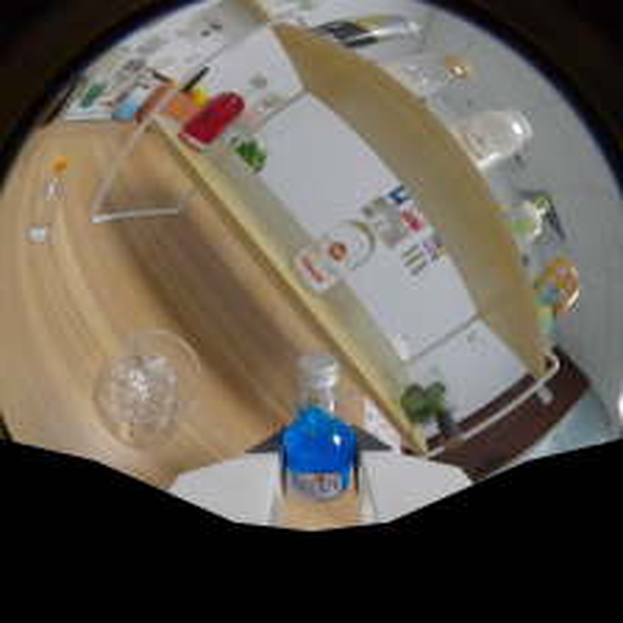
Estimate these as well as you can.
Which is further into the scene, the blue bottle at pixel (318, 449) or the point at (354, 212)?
The point at (354, 212).

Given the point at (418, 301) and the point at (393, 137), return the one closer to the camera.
The point at (393, 137).

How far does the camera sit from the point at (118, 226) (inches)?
Approximately 9.3 inches.

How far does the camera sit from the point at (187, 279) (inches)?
Approximately 12.5 inches.

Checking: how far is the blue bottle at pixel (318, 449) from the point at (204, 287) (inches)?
Approximately 12.3 inches.

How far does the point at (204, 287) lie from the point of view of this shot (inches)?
Approximately 13.4 inches.

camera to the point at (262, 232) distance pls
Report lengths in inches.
Approximately 7.5 inches.

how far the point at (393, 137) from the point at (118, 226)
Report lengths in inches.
Approximately 14.2 inches.

